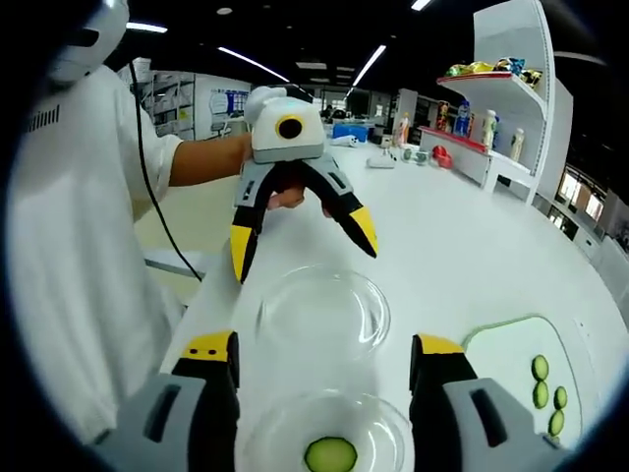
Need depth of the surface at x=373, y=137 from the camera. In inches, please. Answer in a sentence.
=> The surface at x=373, y=137 has a depth from the camera of 43.7 in.
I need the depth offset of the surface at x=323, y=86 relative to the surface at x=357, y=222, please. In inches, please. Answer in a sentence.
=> Depth-wise, the surface at x=323, y=86 exceeds the surface at x=357, y=222 by 199.5 in.
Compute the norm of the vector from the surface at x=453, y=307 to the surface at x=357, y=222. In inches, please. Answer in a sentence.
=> distance from the surface at x=453, y=307 to the surface at x=357, y=222 is roughly 5.6 in
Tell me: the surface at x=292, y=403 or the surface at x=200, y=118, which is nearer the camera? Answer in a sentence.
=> Between the surface at x=292, y=403 and the surface at x=200, y=118, the one more in the foreground is the surface at x=292, y=403.
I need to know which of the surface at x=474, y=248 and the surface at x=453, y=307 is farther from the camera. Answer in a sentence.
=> Checking the surface at x=474, y=248 against the surface at x=453, y=307, the farther from the camera turns out to be the surface at x=474, y=248.
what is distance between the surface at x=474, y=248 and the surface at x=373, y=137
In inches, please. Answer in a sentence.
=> In the real scene, the surface at x=474, y=248 and the surface at x=373, y=137 are separated by 40.5 in, point to point.
